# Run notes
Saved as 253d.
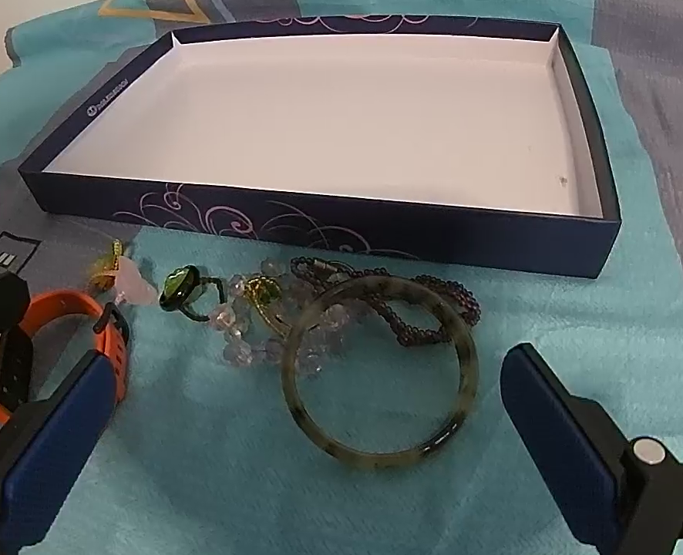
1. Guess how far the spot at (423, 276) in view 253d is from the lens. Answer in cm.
Roughly 18.0 cm.
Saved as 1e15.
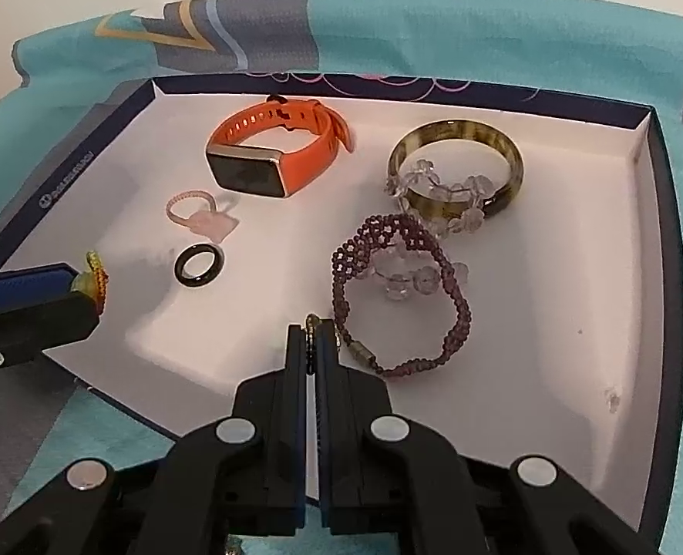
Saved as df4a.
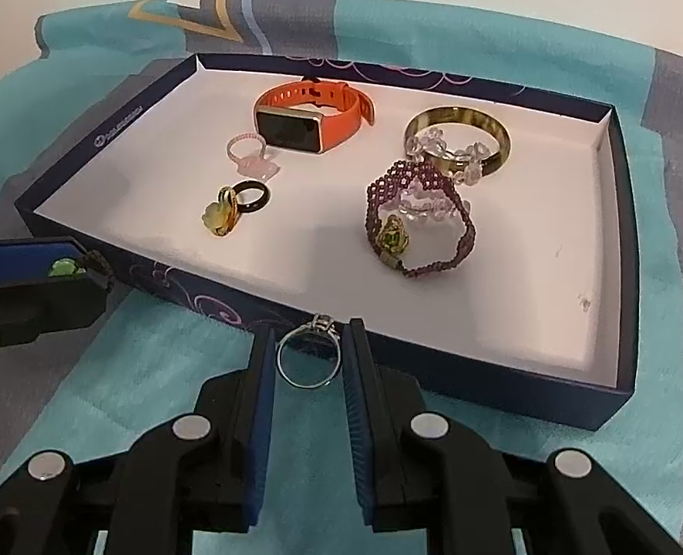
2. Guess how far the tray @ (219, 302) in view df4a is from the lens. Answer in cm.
Roughly 18.0 cm.
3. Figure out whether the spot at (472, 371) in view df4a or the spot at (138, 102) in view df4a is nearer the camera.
The spot at (472, 371) in view df4a.
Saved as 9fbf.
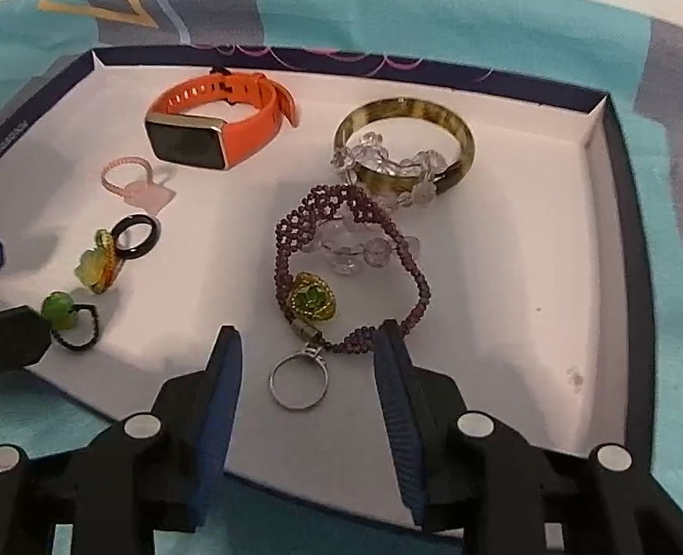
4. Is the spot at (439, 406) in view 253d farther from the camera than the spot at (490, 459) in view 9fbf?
Yes.
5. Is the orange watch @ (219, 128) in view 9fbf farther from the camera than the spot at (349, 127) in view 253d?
No.
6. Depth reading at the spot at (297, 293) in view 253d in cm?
Roughly 17.6 cm.
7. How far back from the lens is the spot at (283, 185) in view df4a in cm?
Roughly 25.2 cm.
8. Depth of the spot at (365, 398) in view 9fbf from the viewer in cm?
Roughly 14.2 cm.
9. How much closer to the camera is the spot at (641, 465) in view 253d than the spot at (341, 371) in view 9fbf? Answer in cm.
8.1 cm.
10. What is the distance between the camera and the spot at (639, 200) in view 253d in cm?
Roughly 19.3 cm.
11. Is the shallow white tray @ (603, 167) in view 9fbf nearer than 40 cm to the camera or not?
Yes.
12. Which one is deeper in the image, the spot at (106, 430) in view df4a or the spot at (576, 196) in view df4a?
The spot at (576, 196) in view df4a.
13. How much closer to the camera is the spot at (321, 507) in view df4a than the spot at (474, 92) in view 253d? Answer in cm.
11.5 cm.
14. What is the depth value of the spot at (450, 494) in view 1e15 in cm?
Roughly 6.6 cm.
